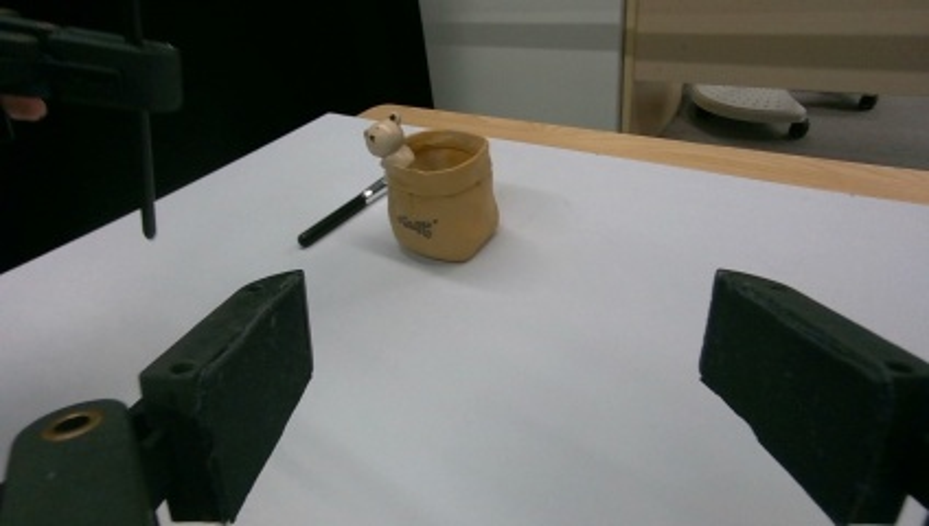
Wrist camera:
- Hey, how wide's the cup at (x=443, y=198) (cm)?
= 8.0
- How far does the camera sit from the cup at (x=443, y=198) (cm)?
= 32.3
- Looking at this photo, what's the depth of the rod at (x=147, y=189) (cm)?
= 22.2
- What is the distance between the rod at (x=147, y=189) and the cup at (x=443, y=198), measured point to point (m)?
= 0.169
